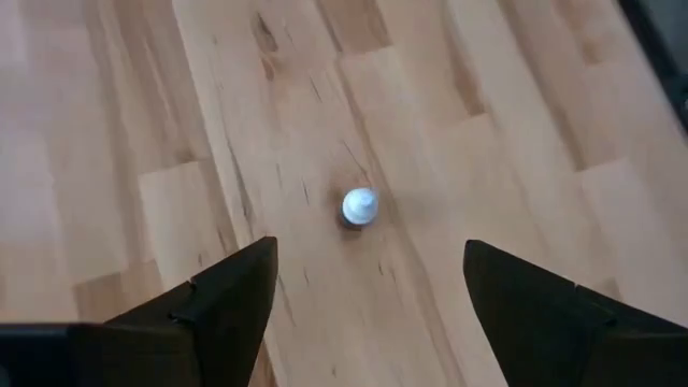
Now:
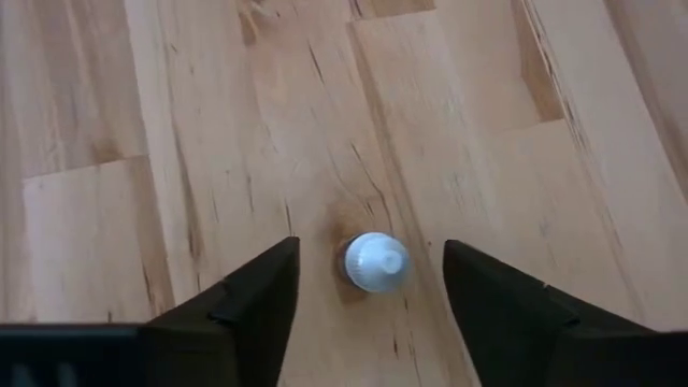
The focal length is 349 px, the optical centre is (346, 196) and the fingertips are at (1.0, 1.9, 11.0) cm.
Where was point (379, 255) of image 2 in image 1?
[359, 198]
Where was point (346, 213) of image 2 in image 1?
[342, 185]
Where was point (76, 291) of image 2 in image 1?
[177, 243]
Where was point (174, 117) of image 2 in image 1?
[226, 132]
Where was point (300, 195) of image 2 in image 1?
[311, 175]
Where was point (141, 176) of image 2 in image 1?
[209, 171]
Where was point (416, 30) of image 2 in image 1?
[381, 61]
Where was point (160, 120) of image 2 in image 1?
[218, 134]
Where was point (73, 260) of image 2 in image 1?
[173, 224]
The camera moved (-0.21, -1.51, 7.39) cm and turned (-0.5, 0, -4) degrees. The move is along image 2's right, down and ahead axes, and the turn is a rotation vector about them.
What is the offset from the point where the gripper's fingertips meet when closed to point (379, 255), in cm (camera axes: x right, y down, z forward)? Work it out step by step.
Match in image 1: (359, 198)
Lens distortion: small
Without the rotation = (359, 198) rotated by (0.5, 0, 4) degrees = (359, 196)
Disparity in y = 196 - 255 = -59 px
Pixels from centre = 196 - 196 = 0 px
Depth = (focal length * move down - pixels from centre * move ahead) / disparity = (349 * (-1.51) - 0 * 7.39) / (-59) = (-526.99 - 0) / (-59) = -526.99 / (-59) = 8.9 cm
Right of the camera = (x - centre x) * depth / focal length = (379 - 346) * 8.9 / 349 = 0.8 cm
Down from the camera = (y - centre y) * depth / focal length = (255 - 196) * 8.9 / 349 = 1.5 cm
From the fingertips = (right, down, depth) - fingertips = (0.8, 1.5, 8.9) - (1.0, 1.9, 11.0) = (-0.2, -0.4, -2.1) cm
Would closing now pinch that exact spot? maybe
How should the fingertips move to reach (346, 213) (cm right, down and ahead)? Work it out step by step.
Match in image 1: (342, 185)
Lens distortion: small
Without the rotation = (342, 185) rotated by (0.5, 0, 4) degrees = (343, 182)
Disparity in y = 182 - 213 = -31 px
Pixels from centre = 182 - 196 = -14 px
Depth = (focal length * move down - pixels from centre * move ahead) / disparity = (349 * (-1.51) - (-14) * 7.39) / (-31) = (-526.99 - (-103.46)) / (-31) = -423.53 / (-31) = 13.7 cm
Right of the camera = (x - centre x) * depth / focal length = (346 - 346) * 13.7 / 349 = 0.0 cm
Down from the camera = (y - centre y) * depth / focal length = (213 - 196) * 13.7 / 349 = 0.7 cm
From the fingertips = (right, down, depth) - fingertips = (0.0, 0.7, 13.7) - (1.0, 1.9, 11.0) = (-1.0, -1.2, 2.7) cm
Would closing now pinch that exact spot? no
